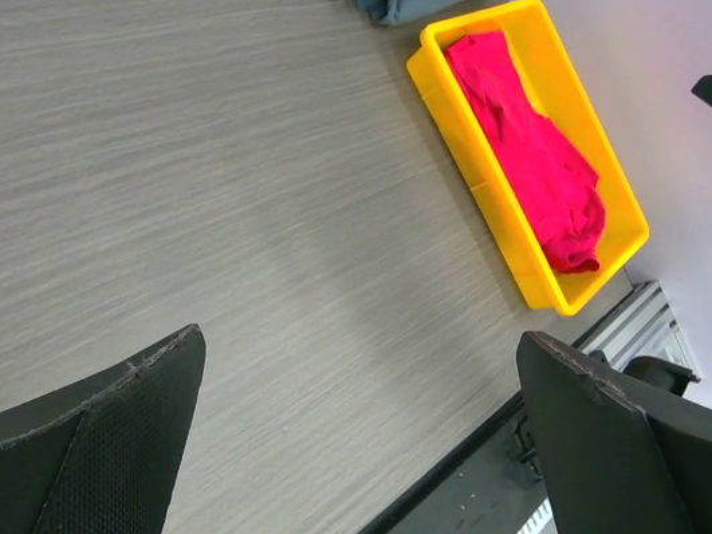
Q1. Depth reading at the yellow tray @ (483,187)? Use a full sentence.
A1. The range from the camera to the yellow tray @ (483,187) is 61.8 centimeters.

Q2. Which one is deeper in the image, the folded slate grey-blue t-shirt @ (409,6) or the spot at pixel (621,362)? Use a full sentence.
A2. For the spot at pixel (621,362) versus the folded slate grey-blue t-shirt @ (409,6), the deeper object is the spot at pixel (621,362).

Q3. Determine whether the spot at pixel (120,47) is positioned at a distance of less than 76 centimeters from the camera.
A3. Yes

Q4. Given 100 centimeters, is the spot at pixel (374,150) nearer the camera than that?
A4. Yes

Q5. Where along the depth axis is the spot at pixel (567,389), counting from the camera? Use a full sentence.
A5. In this image, the depth of the spot at pixel (567,389) is roughly 11.1 centimeters.

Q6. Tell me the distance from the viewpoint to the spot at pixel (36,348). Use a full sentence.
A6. As far as I can tell, the spot at pixel (36,348) is 38.6 centimeters from the camera.

